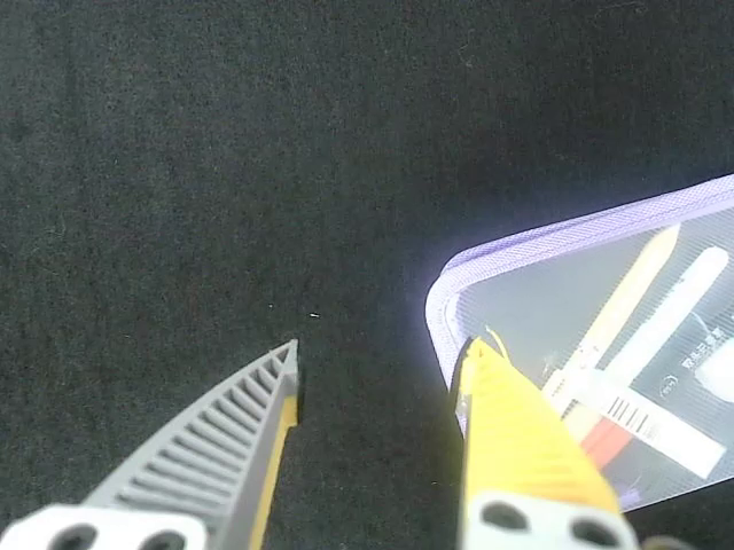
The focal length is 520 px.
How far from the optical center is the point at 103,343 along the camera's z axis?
9.58 inches

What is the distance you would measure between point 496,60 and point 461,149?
0.143 ft

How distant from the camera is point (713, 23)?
9.40 inches

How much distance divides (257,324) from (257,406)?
142 mm

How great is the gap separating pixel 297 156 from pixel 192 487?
7.17 inches

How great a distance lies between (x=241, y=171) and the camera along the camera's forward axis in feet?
0.797

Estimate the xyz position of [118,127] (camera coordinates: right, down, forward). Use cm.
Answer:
(-10.9, -6.5, 24.3)

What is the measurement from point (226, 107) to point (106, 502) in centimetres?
20.0

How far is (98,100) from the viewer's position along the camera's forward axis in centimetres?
24.3

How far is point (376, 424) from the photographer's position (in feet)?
0.792

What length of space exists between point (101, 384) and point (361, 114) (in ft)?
0.571

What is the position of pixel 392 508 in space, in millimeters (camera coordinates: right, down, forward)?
(18, 111, 242)

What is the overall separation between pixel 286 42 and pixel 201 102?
0.048 meters

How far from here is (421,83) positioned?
24.2 cm

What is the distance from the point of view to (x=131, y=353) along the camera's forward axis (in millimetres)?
243

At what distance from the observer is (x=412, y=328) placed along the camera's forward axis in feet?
0.792

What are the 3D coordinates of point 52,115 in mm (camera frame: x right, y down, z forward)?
(-140, -71, 243)

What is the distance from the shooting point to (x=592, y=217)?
0.785ft
